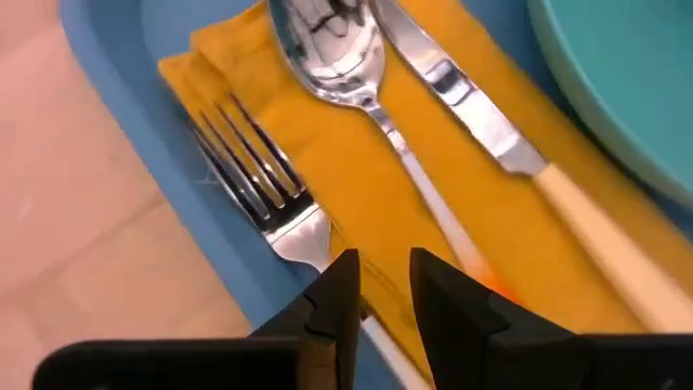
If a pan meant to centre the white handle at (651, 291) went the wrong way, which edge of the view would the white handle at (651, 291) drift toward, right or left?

right

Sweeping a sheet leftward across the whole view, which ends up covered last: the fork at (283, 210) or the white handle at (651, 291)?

the fork

